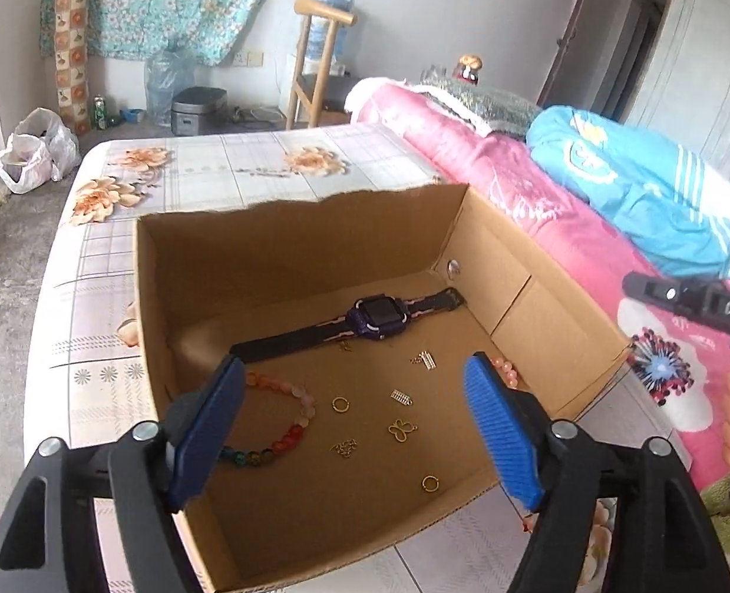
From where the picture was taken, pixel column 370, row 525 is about 20.9 cm away.
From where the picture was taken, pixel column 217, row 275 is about 26.3 cm away.
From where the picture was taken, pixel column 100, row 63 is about 119.4 cm away.
